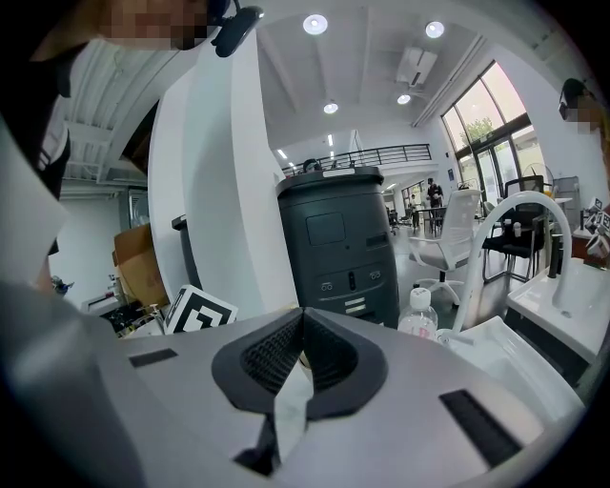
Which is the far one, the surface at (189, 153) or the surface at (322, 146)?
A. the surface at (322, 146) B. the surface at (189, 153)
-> A
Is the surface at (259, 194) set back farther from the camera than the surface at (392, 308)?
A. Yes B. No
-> B
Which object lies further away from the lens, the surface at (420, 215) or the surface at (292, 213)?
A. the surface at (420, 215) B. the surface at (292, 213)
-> A
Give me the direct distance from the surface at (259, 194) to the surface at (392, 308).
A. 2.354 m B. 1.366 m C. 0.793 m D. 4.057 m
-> C
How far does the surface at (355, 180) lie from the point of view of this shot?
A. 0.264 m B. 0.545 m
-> B
